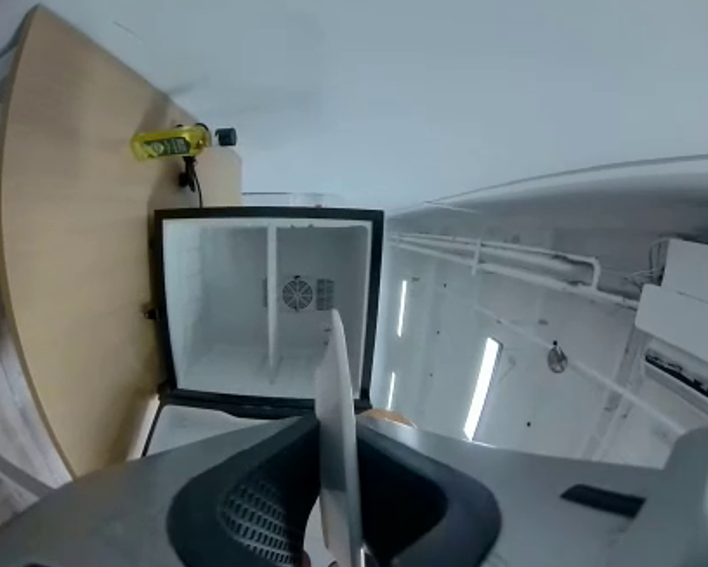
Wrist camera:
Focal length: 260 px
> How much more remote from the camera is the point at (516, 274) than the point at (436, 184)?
about 48.4 cm
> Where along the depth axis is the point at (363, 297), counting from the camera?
about 49.3 cm
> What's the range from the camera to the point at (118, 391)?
about 33.2 cm
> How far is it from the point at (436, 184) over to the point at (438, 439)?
about 167.9 cm
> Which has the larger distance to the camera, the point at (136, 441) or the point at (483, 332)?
the point at (483, 332)
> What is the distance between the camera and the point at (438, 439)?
about 8.0 cm
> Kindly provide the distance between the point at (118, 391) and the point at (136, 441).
about 12.2 cm
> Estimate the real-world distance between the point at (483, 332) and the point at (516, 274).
about 163.0 cm
